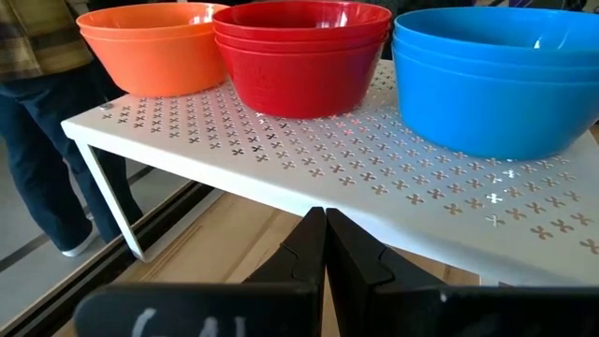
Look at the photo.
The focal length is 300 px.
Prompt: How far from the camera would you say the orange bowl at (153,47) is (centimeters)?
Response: Its depth is about 20.9 cm.

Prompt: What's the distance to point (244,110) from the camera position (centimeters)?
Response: Looks like 22.5 cm.

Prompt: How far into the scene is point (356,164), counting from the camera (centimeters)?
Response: Around 16.5 cm.

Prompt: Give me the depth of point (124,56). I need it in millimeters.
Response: Looks like 215 mm.

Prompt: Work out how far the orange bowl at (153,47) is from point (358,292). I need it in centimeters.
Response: I'd say 21.5 cm.

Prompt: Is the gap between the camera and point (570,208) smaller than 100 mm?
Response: No

